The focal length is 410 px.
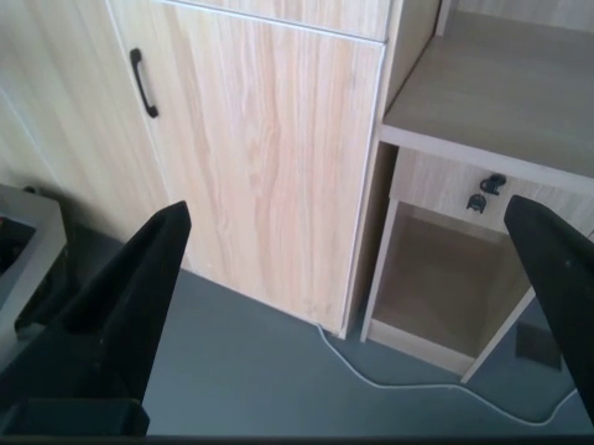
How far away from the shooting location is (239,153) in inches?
29.01

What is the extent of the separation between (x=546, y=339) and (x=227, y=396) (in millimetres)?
843

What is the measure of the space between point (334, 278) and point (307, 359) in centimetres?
29.8

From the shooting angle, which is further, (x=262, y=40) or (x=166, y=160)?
(x=166, y=160)

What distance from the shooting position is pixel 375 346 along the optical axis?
1.064 m

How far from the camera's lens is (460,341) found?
3.131 feet

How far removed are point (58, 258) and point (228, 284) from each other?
42.2 centimetres

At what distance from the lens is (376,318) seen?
997 mm

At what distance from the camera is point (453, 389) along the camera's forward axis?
0.993 meters

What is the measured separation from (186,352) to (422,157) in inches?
31.33

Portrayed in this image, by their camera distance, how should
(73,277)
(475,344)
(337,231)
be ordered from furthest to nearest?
(73,277)
(475,344)
(337,231)

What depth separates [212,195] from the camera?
2.810ft

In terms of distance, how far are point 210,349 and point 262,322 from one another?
15.2 centimetres

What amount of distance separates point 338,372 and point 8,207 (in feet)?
3.226

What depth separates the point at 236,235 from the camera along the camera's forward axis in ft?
3.015

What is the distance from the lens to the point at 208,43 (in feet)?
1.999

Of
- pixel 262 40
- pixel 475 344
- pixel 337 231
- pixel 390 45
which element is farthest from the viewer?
pixel 475 344

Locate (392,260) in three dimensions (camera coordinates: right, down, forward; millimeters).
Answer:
(252, 100, 1073)

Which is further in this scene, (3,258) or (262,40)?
(3,258)

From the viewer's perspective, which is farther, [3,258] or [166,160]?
[3,258]

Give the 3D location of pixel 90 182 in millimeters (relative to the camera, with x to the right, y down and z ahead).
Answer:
(-526, -102, 1057)

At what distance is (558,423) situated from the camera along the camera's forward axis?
942 mm

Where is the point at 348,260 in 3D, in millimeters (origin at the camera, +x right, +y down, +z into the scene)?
(101, 75, 809)
